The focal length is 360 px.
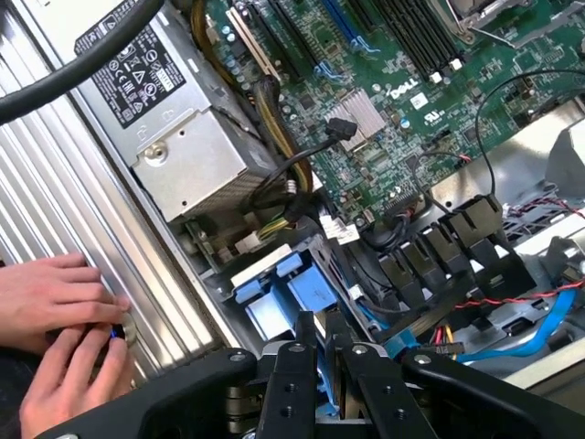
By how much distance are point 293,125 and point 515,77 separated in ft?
0.666

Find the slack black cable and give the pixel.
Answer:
[72,79]

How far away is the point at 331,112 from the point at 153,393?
0.306 metres

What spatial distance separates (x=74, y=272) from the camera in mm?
379

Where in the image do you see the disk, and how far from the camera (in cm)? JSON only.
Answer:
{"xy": [315, 298], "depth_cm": 22.6}

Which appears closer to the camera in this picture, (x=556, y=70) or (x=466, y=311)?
(x=466, y=311)

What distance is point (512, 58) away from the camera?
32.8 cm

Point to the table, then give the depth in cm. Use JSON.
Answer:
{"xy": [55, 183], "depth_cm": 42.1}

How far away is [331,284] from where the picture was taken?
0.229m

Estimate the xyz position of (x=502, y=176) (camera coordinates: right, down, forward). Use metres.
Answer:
(0.204, -0.046, 0.346)

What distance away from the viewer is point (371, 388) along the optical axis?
0.086 m

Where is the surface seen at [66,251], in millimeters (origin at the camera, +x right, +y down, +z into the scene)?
(-270, 34, 425)

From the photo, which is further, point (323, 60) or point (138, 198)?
point (323, 60)

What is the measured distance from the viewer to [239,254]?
0.279 metres

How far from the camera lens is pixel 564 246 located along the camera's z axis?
0.694 feet

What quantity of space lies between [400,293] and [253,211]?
0.168 meters

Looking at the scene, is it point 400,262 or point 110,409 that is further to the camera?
point 400,262

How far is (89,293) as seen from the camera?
1.200ft

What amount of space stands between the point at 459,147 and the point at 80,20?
319 millimetres

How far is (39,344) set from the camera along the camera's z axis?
35.9cm
